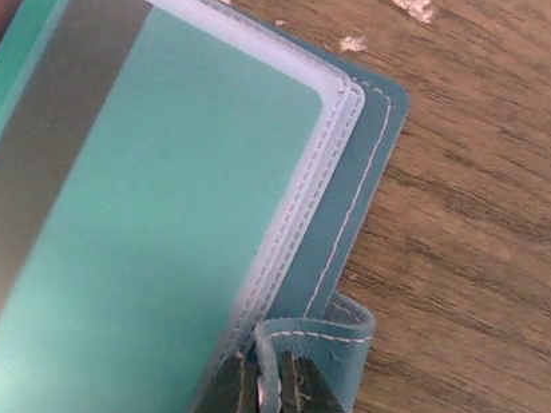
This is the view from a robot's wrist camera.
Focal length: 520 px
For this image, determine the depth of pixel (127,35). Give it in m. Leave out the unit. 0.084
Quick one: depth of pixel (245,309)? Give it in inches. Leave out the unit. 3.6
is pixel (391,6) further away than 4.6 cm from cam Yes.
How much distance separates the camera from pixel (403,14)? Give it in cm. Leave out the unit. 10.9
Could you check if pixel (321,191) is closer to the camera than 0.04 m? No.
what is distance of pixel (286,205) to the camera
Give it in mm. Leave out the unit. 93
